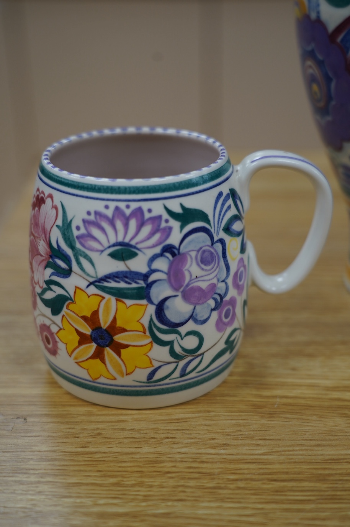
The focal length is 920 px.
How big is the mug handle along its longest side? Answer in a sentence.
It's 2.3 inches long.
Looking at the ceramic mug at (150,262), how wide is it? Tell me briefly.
About 4.1 inches, judging by the image.
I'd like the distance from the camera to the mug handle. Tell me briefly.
15.7 inches from the camera.
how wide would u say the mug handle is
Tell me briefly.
About 1.4 inches.
